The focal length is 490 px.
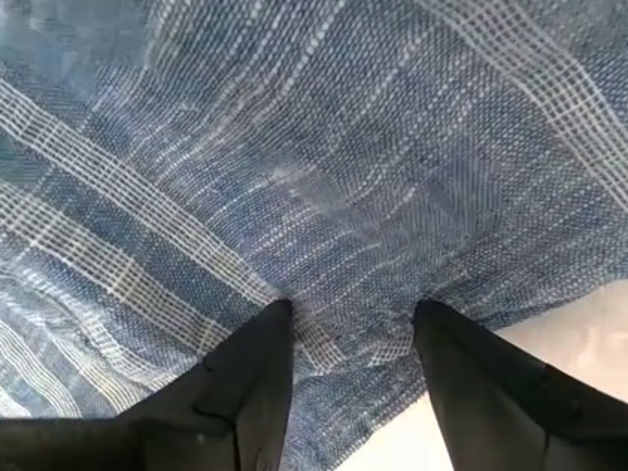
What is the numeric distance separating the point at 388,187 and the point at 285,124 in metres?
0.02

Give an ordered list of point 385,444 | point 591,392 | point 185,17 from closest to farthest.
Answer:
point 591,392 → point 185,17 → point 385,444

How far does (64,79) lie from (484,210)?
0.09 meters

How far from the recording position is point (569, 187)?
0.297 feet

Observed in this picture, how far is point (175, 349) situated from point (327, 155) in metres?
0.06

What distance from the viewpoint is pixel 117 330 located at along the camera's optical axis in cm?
11.3

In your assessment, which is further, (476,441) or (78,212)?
(78,212)

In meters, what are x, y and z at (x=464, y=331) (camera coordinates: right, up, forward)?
(0.027, -0.017, 0.086)

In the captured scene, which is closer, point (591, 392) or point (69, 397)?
point (591, 392)

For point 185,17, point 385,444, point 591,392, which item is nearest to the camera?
point 591,392

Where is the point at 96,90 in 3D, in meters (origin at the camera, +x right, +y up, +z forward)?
(-0.045, 0.030, 0.100)

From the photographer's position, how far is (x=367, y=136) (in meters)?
0.09

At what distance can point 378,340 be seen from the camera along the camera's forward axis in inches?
4.40

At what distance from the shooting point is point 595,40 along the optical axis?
0.08 meters

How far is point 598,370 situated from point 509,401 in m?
0.06

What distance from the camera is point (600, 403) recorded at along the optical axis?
62mm

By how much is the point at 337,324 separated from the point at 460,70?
0.06 m

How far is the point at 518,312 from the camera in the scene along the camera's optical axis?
0.352 ft

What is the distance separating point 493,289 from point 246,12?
2.98 inches

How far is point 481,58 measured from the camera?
3.34 inches

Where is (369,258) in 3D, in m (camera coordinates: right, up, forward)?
(0.012, -0.005, 0.104)

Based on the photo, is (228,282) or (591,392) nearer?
(591,392)

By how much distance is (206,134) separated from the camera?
9.9 cm
